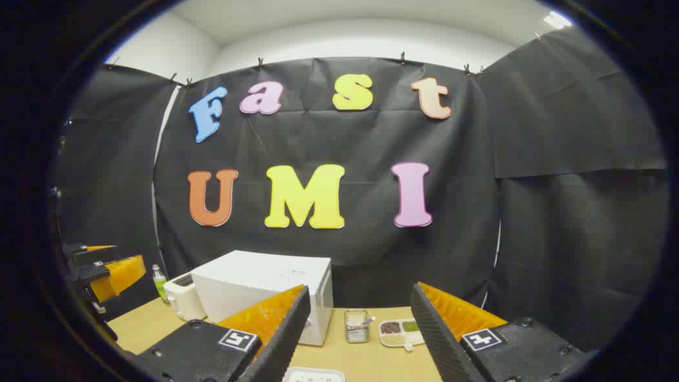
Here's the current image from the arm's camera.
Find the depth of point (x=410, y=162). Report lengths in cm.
82.1 cm
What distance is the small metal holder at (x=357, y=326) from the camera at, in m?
0.521 m
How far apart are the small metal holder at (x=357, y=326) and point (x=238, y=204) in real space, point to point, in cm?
72.2 cm
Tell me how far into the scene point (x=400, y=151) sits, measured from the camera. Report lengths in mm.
831 mm
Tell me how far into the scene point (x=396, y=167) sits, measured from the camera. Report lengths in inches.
32.6 in
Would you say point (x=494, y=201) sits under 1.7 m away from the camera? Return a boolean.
True
